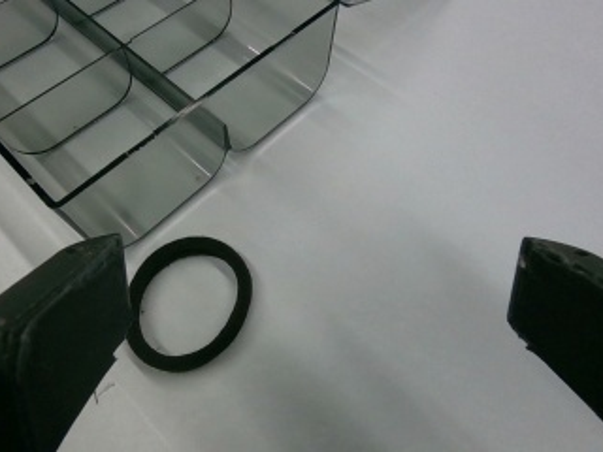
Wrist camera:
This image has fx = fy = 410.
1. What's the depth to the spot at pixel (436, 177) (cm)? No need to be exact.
Close to 17 cm.
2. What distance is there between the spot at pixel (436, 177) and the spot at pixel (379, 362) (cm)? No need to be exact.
I'd say 8 cm.
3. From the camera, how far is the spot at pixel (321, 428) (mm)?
Its depth is about 128 mm.
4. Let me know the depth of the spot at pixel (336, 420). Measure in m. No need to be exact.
The depth is 0.13 m.
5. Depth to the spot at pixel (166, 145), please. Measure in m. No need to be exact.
The spot at pixel (166, 145) sits about 0.13 m away.
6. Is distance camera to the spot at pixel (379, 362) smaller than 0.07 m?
nope
